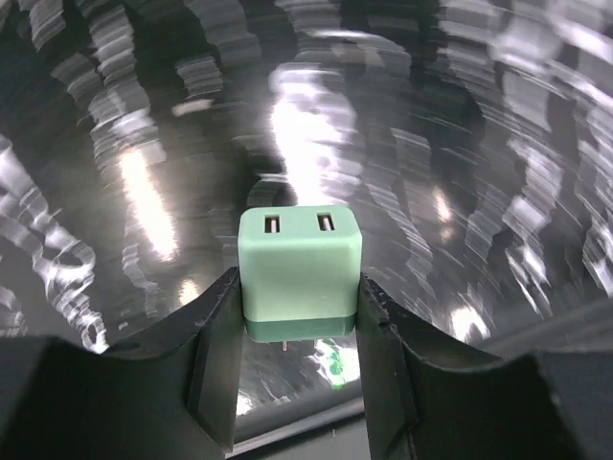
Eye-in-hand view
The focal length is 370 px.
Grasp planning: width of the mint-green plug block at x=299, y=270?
3.9 centimeters
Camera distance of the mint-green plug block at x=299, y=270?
12.0 centimeters
